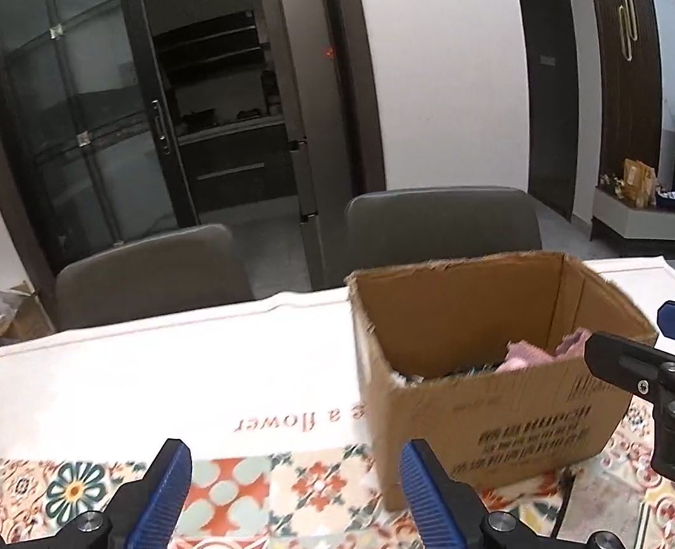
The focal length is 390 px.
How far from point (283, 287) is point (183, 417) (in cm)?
171.3

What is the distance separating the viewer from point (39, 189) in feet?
4.250

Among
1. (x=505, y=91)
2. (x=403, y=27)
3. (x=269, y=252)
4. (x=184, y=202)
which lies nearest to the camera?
(x=403, y=27)

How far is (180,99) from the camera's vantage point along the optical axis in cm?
313.8

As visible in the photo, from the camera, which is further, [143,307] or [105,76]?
[105,76]

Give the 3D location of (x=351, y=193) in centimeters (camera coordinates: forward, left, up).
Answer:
(157.3, -6.2, 33.4)

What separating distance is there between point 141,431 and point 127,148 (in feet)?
4.208

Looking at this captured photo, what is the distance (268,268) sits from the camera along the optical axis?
2334 millimetres

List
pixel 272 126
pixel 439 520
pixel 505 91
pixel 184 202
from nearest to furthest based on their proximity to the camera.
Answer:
pixel 439 520 < pixel 505 91 < pixel 184 202 < pixel 272 126

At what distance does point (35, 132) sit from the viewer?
1178 mm

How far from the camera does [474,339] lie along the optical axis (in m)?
0.381

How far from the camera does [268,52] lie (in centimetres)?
297.2

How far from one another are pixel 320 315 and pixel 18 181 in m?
1.587

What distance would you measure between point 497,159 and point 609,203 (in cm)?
138.1

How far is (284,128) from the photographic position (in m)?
3.071

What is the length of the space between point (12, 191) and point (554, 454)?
191.1 cm

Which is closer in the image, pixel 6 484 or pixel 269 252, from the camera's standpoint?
pixel 6 484

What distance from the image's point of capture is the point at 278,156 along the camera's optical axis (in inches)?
124.91

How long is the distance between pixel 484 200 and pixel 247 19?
302.6 centimetres

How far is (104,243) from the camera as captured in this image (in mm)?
1467

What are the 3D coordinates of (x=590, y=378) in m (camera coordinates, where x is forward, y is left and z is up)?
(0.227, -0.182, -0.063)

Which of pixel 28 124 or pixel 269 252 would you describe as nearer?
pixel 28 124

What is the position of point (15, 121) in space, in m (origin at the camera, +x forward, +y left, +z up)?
(1.127, 1.293, 0.734)
